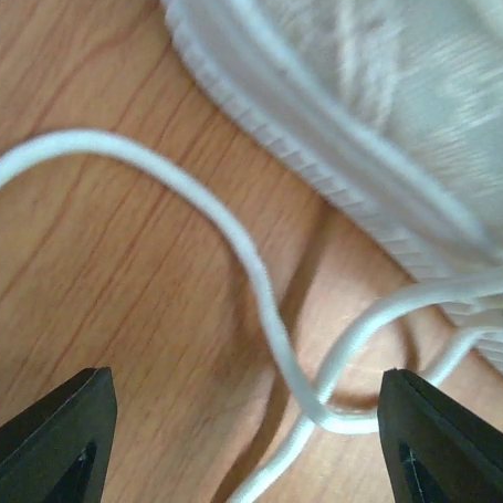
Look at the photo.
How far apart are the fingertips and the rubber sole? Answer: 7.7 centimeters.
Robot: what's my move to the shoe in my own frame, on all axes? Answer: Right by 2.8 centimeters / up by 6.3 centimeters / back by 0.4 centimeters.
